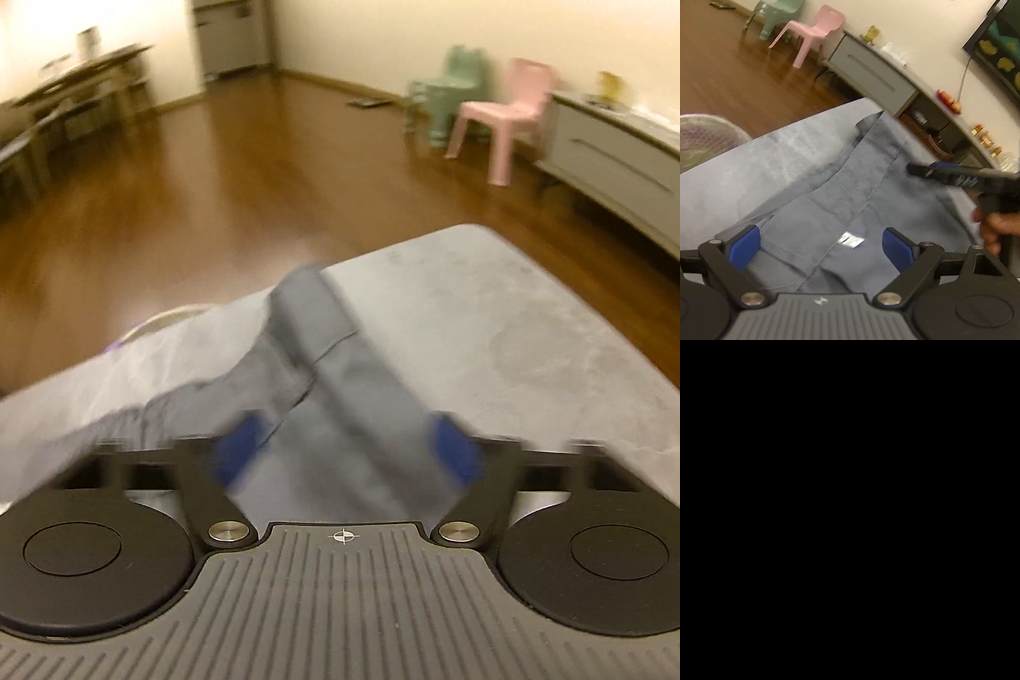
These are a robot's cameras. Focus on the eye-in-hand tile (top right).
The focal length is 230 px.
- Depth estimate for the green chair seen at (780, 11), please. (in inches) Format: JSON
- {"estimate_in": 60}
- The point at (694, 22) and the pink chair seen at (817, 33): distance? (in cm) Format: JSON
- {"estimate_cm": 107}
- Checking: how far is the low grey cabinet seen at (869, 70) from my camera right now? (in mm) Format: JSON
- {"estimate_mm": 1427}
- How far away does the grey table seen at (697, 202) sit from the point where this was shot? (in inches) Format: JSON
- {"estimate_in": 6}
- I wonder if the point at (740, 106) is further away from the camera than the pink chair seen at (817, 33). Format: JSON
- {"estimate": false}
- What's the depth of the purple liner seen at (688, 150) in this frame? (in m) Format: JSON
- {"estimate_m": 0.44}
